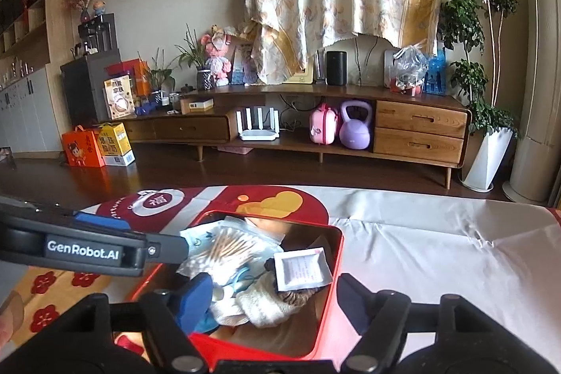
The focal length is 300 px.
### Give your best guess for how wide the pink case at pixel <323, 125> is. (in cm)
15.2 centimeters

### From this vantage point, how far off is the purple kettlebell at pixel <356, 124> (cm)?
148.2 centimeters

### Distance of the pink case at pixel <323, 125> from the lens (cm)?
154.5 centimeters

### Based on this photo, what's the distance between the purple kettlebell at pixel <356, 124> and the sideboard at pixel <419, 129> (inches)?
13.4 inches

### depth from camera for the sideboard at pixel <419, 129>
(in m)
1.349 meters

